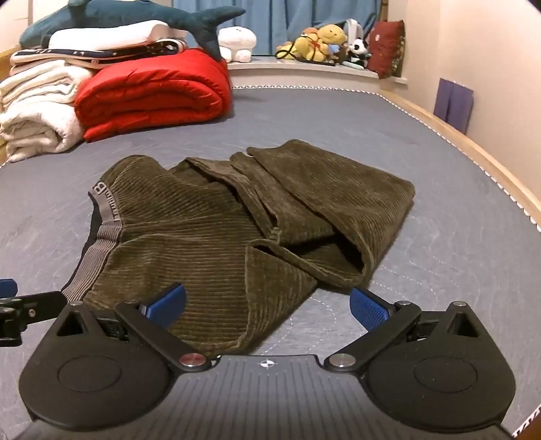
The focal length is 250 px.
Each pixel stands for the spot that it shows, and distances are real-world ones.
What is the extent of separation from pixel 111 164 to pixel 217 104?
0.383m

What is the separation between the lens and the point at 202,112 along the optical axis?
75.6 cm

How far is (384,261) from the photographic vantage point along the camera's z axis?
0.343 metres

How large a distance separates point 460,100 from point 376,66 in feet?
1.701

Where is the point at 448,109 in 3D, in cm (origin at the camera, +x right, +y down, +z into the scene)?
(87.1, -58.1, 90.3)

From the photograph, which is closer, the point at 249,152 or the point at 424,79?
the point at 249,152

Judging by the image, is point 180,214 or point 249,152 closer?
point 180,214

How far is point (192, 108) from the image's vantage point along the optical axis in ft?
2.445

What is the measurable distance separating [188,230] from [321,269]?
0.678 ft

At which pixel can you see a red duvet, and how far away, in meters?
(156, 94), 0.678 meters

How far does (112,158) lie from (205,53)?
1.762 ft

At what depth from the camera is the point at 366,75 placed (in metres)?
1.153

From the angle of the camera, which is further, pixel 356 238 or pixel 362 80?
pixel 362 80

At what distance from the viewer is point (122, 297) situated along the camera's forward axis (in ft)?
0.892

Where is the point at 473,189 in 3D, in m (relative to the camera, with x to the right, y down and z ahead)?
(0.543, -0.104, 0.507)

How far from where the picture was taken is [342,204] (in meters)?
0.360

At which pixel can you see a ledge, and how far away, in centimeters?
(304, 69), 114.3 centimeters

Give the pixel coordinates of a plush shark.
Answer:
(135, 15)

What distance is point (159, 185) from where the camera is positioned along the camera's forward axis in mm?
399

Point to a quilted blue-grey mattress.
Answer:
[338, 128]

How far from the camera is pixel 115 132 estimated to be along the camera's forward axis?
758 mm
